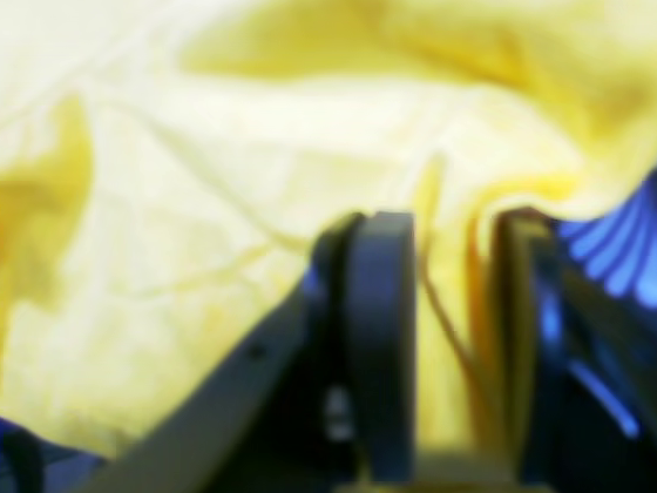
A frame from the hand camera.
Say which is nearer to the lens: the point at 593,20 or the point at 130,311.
point at 593,20

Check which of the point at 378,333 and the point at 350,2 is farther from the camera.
point at 350,2

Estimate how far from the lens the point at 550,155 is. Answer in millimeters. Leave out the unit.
103

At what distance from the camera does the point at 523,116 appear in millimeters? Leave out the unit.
107

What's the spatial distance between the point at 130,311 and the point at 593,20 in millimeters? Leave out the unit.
123

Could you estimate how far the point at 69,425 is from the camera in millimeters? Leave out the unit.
188

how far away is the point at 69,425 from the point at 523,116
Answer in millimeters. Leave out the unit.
149

